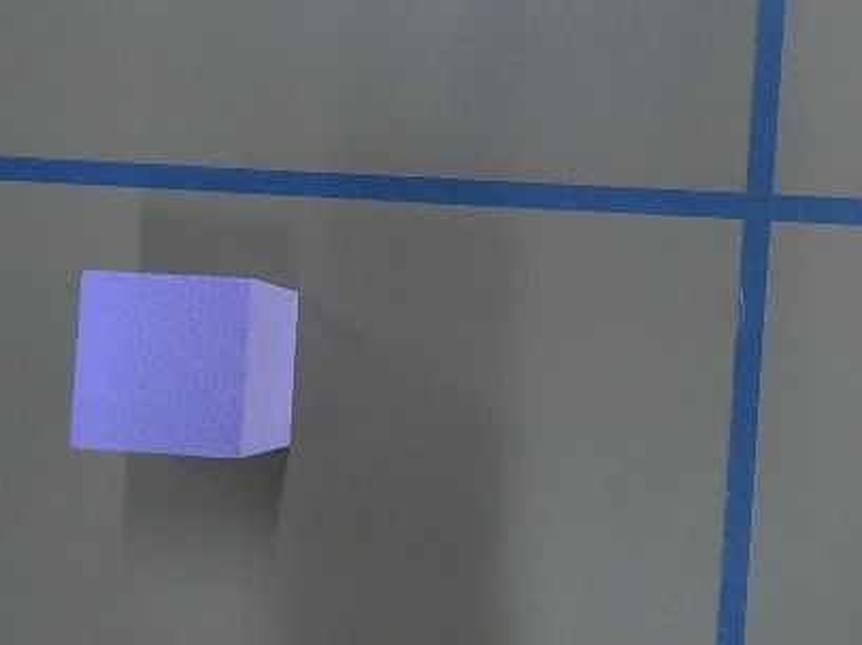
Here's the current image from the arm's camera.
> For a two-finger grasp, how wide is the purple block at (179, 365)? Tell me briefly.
Edge to edge, the purple block at (179, 365) spans 7.8cm.
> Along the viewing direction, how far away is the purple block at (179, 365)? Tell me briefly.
In this image, the depth of the purple block at (179, 365) is roughly 33.0cm.
